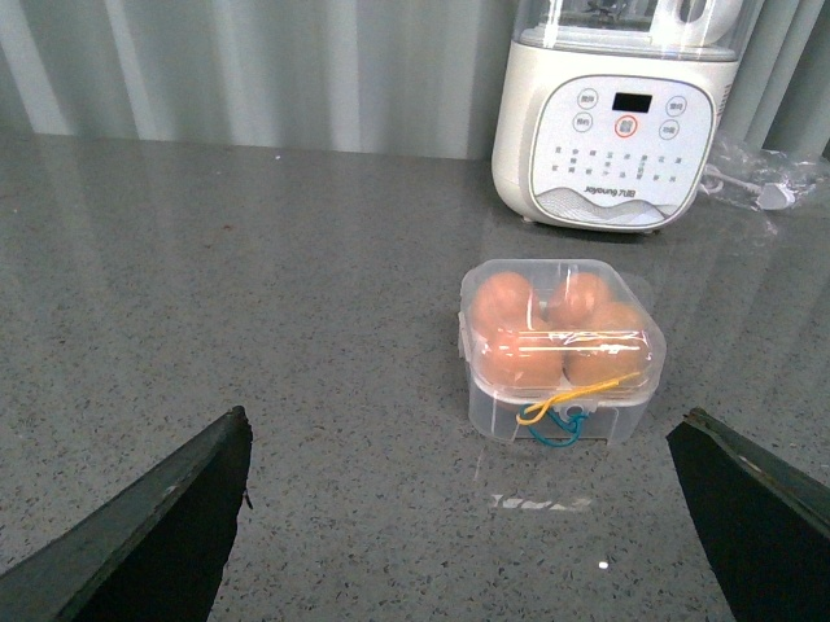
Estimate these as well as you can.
(1) Is the gripper to the left of the box seen at (558, 336) in the image? Return JSON.
Solution: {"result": true}
